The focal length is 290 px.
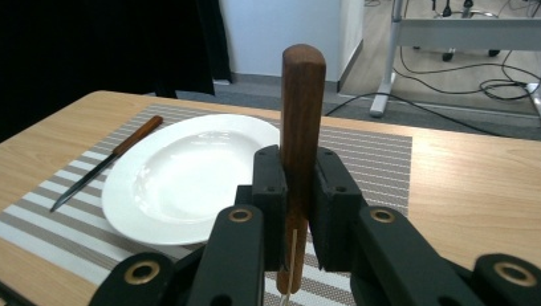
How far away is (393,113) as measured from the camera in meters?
1.61

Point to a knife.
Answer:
(108,164)

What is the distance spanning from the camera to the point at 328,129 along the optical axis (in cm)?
41.3

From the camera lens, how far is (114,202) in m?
0.29

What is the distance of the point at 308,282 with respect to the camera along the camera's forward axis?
24.2 cm

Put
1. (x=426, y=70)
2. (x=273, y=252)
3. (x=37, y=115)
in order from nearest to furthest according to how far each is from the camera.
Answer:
(x=273, y=252)
(x=37, y=115)
(x=426, y=70)

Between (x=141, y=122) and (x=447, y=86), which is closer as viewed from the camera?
(x=141, y=122)

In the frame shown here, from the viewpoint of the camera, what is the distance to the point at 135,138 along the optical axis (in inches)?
17.10

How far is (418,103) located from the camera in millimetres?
1660

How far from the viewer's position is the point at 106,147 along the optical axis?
440 mm

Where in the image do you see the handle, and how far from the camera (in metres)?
(302, 94), 0.078 metres

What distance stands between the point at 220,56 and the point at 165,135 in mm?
1759

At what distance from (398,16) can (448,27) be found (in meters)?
0.26

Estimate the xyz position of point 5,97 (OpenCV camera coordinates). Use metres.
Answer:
(-1.011, -0.213, 1.088)

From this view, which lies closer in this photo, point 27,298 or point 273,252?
point 273,252

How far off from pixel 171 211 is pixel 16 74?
1246 mm

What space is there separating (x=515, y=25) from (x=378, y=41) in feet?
3.91

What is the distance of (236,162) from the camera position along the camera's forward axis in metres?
0.37

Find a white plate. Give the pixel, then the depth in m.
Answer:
[187, 174], 0.358 m

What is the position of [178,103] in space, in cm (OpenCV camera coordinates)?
(-17.0, -9.0, 53.0)
